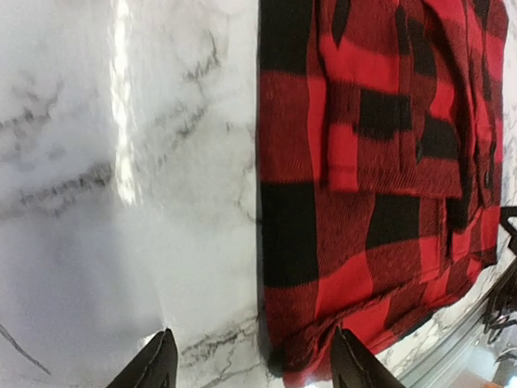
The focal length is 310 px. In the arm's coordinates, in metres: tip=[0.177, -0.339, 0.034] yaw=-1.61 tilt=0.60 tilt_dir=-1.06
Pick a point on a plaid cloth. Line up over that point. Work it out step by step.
Plaid cloth: pixel (380, 127)
Where the gripper would land: (222, 315)
Offset right in the picture: about 0.060 m
Offset up in the picture: about 0.071 m
Picture right, in the arm's axes = (cos(yaw), sin(yaw)) = (cos(-1.61), sin(-1.61)) = (-0.039, -0.999)
Picture up, in the arm's axes = (-sin(yaw), cos(yaw)) = (0.999, -0.039)
Move = offset right * picture right + offset up * picture up = 0.060 * (-0.039, -0.999) + 0.071 * (0.999, -0.039) = (0.069, -0.063) m
New position = tip + move = (0.177, -0.339) + (0.069, -0.063) = (0.246, -0.402) m
Length of the move = sqrt(0.069^2 + (-0.063)^2) = 0.093 m
Already lined up (within 0.02 m)? 0.093 >= 0.02, so no
